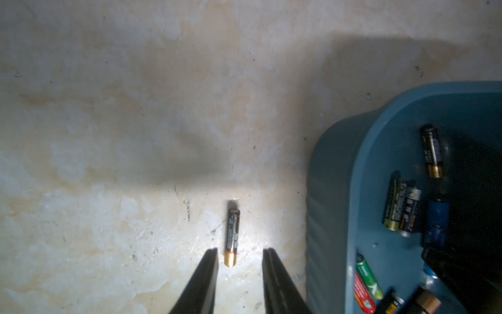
Question: What planar nudge makes the fingers point straight at the red battery at pixel 363,298?
A) 10.2 centimeters to the right, 8.0 centimeters down
B) 10.2 centimeters to the left, 8.0 centimeters down
C) 10.2 centimeters to the left, 8.0 centimeters up
D) 10.2 centimeters to the right, 8.0 centimeters up
Answer: A

Question: How far does the hand need to go straight ahead to be even with the black copper-ended battery at pixel 234,213?
A) 2.7 centimeters
B) 4.3 centimeters
Answer: B

Question: How far across, left or right, is the black copper-ended battery at pixel 234,213 from the jaws?
Answer: 0.8 centimeters to the left.

